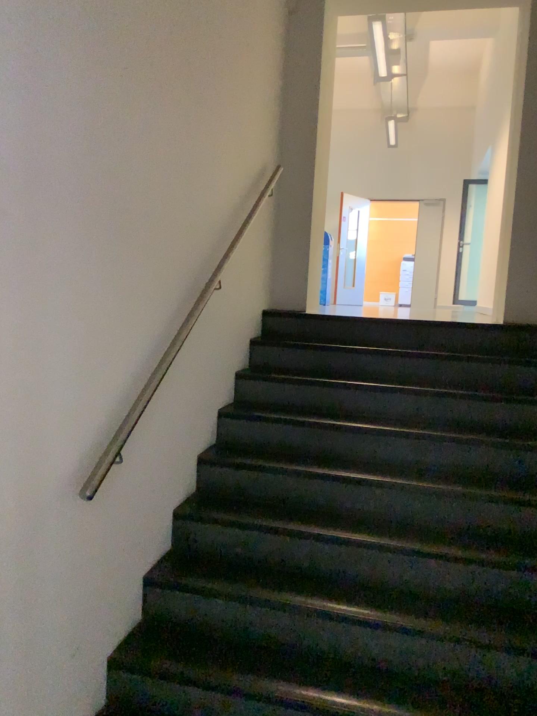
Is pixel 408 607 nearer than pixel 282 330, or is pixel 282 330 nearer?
pixel 408 607

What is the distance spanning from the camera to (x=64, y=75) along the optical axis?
5.02 ft

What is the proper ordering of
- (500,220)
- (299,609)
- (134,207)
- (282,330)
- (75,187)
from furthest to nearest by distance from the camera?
(500,220) > (282,330) > (299,609) > (134,207) > (75,187)

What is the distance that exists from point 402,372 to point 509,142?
6.04ft

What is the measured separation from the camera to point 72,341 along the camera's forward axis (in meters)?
1.66

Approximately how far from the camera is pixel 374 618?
209 cm

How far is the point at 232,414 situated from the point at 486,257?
7.61ft

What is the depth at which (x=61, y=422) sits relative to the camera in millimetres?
1632

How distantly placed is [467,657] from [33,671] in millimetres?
1379

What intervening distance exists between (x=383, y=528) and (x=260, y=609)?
60cm

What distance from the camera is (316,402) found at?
3119 mm

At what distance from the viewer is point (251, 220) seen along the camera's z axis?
338 centimetres

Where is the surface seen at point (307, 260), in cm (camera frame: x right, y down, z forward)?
(28, -63, 416)

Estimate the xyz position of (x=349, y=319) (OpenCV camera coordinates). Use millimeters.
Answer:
(522, -198, 3770)

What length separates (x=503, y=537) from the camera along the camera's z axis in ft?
7.76

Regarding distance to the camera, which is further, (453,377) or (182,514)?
(453,377)

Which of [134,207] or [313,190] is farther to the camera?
[313,190]

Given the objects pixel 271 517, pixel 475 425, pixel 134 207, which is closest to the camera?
pixel 134 207

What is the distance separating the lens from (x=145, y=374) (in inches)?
84.2

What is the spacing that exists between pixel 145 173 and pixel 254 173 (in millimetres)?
1481

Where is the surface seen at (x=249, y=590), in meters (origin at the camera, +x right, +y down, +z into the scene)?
(-0.07, 0.90, 2.24)

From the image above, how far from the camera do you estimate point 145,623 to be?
2242mm

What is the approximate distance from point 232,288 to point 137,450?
124cm
